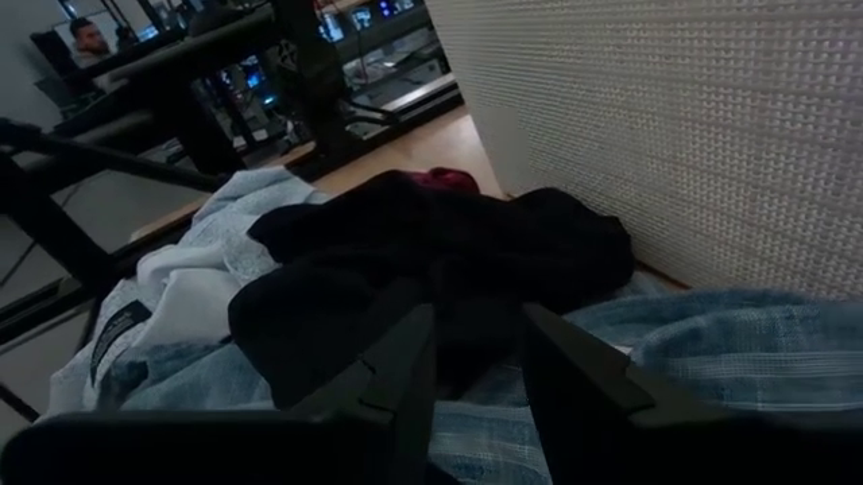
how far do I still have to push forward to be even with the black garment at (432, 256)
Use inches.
About 3.9 in

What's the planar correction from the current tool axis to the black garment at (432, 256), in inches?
Left: 0.5 in; down: 0.9 in

